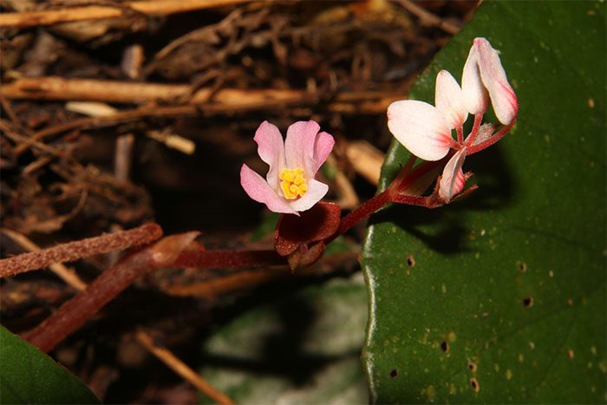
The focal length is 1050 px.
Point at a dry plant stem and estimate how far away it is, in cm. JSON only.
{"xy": [170, 94], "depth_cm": 31.2}
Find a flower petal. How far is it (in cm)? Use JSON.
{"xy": [496, 82], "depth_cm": 20.9}
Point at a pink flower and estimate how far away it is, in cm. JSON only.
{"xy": [453, 114], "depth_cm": 21.5}
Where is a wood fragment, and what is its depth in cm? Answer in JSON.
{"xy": [173, 141], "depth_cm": 31.6}
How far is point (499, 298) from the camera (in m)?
0.25
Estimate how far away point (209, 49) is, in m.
0.32
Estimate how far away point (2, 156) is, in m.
0.29
